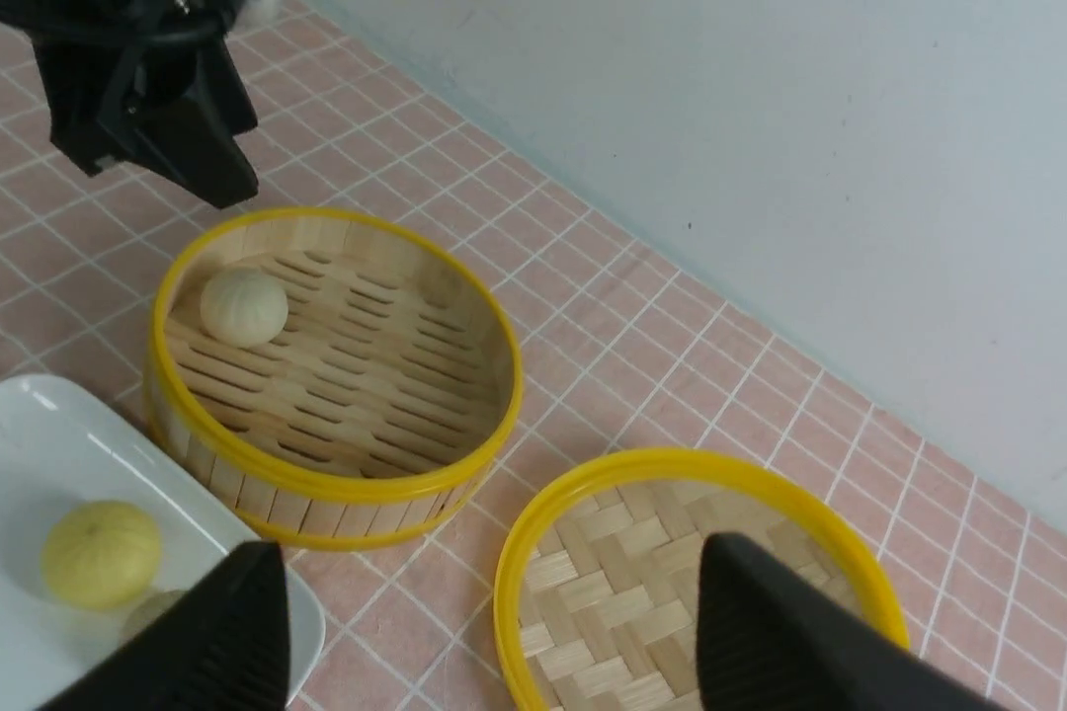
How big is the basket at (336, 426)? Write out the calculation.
Actual size ≈ 22.6 cm
Edges: (186, 251), (472, 494)
Apparent size = sqrt((472 - 186)^2 + (494 - 251)^2) = 375 px
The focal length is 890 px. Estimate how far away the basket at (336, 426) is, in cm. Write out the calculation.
Depth = focal length * actual size / apparent size = 890 * 22.6 / 375 = 53.6 cm
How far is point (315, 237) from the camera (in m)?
0.609
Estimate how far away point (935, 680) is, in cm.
8.0
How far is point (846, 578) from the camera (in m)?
0.517
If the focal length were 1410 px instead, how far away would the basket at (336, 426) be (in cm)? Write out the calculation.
Depth = focal length * actual size / apparent size = 1410 * 22.6 / 375 = 85.0 cm
